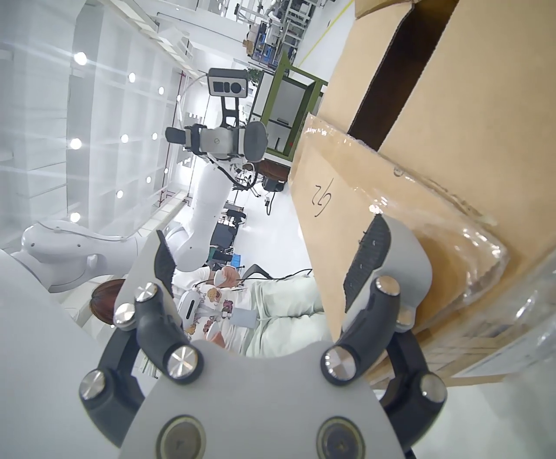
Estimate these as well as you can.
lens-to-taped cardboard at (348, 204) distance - 0.17 m.
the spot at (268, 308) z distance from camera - 0.87 m.
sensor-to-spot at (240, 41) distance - 5.19 m.
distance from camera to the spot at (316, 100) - 1.58 m.
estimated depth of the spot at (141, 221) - 6.22 m.
